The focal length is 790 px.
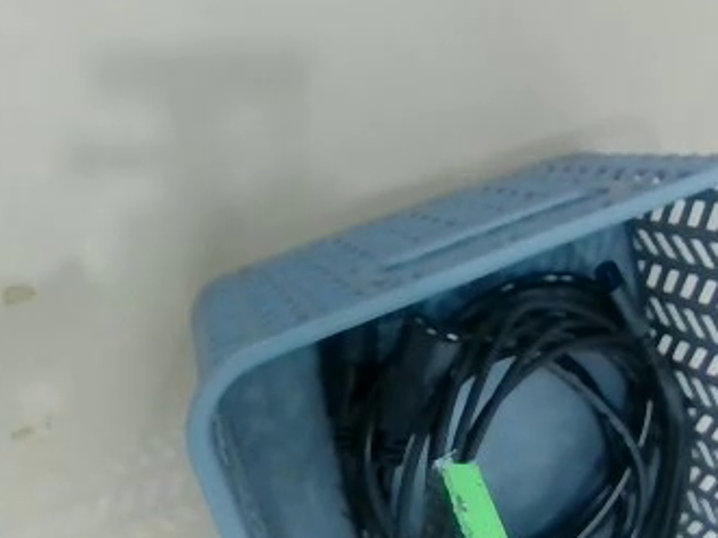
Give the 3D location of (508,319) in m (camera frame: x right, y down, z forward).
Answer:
(0.060, 0.020, 0.312)

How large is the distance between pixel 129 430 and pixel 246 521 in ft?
0.39

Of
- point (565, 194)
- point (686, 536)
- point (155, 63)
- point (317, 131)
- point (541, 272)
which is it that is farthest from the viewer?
point (686, 536)

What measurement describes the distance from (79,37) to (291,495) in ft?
0.69

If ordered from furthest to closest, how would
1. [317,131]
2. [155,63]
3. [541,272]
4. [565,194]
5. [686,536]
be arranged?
1. [686,536]
2. [541,272]
3. [317,131]
4. [155,63]
5. [565,194]

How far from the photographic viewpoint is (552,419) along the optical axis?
14.39 inches

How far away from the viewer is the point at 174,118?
295 mm

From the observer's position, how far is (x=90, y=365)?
30.4cm

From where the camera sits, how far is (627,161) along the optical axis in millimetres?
284

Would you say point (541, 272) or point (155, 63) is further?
point (541, 272)

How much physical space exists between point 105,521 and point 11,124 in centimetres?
17.2

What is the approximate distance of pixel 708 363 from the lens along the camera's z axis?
1.080 feet

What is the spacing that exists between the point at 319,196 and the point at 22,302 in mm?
126

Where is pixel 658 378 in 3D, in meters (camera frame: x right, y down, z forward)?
(0.136, 0.049, 0.339)

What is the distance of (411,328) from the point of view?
0.932 feet

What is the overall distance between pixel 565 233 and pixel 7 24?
0.703 feet

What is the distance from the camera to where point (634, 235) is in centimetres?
35.2

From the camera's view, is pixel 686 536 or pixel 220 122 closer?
pixel 220 122

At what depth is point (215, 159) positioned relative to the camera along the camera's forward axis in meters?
0.30

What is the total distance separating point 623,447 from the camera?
36.0cm

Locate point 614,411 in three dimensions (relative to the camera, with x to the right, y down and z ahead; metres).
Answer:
(0.116, 0.063, 0.341)

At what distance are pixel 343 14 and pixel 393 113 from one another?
0.04 metres

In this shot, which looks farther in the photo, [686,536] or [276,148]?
[686,536]
